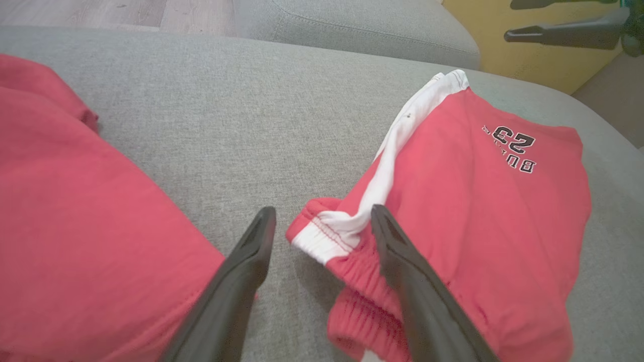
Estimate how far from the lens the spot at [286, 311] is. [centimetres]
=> 11.5 centimetres
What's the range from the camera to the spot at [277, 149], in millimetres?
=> 168 millimetres
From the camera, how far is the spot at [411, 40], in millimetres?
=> 507 millimetres
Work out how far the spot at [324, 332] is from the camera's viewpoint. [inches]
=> 4.5 inches
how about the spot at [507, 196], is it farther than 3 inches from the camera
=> Yes
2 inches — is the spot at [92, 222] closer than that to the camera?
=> No
